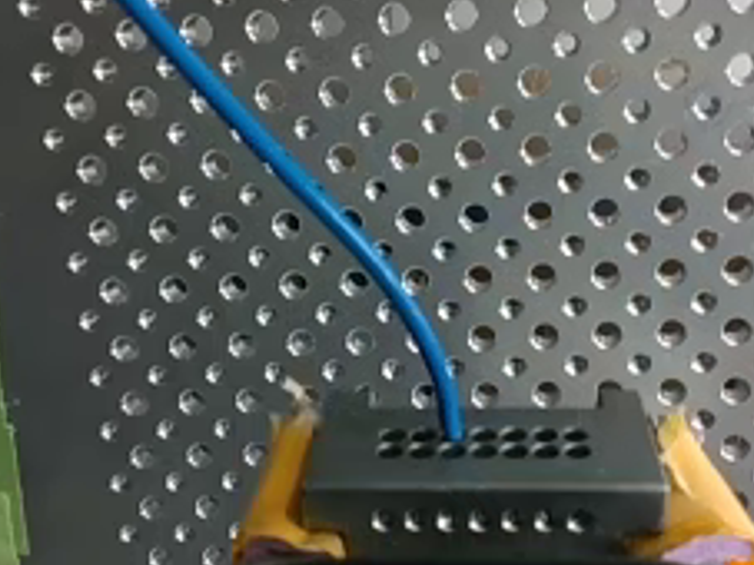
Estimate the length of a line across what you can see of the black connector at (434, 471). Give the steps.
Real size ≈ 4.0 cm
Edge pixels: (307, 471), (662, 471)
Size in pixels = 662 - 307 = 355 px
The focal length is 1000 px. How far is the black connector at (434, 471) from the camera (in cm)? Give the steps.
Distance from the camera = focal length * real size / size in pixels = 1000 * 4.0 / 355 = 11.3 cm
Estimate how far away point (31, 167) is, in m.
0.318
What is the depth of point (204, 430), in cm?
34.2
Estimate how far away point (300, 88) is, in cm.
30.2
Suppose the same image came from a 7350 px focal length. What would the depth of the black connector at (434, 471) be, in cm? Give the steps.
Distance from the camera = focal length * real size / size in pixels = 7350 * 4.0 / 355 = 82.8 cm
